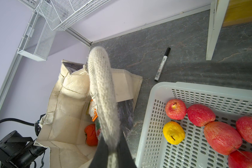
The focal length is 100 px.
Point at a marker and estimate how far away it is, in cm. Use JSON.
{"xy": [162, 65], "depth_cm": 39.5}
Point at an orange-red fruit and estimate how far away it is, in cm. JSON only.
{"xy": [90, 137], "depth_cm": 39.6}
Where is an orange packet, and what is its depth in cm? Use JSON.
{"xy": [92, 111], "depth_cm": 38.6}
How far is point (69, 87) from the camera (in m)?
0.368
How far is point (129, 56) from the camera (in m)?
0.532
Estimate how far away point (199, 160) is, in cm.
26.8
